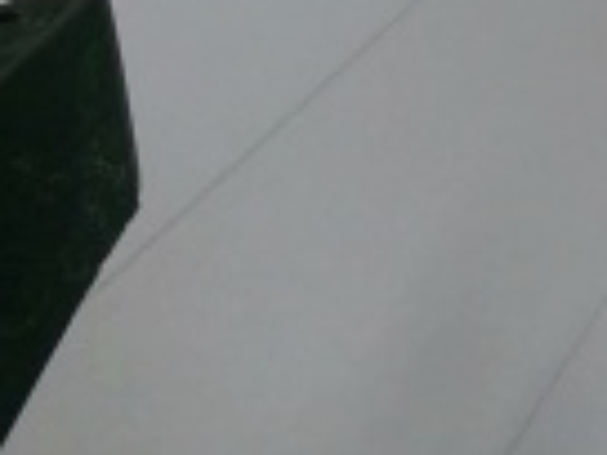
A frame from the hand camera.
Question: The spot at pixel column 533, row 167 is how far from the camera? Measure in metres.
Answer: 0.24 m

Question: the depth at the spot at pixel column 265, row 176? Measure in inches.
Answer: 9 in

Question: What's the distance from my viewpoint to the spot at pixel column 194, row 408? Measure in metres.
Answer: 0.20 m

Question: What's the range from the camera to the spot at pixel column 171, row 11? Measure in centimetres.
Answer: 28 cm

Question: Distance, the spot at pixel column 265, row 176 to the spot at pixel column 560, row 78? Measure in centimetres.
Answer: 8 cm

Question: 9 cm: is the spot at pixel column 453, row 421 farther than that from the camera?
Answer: yes

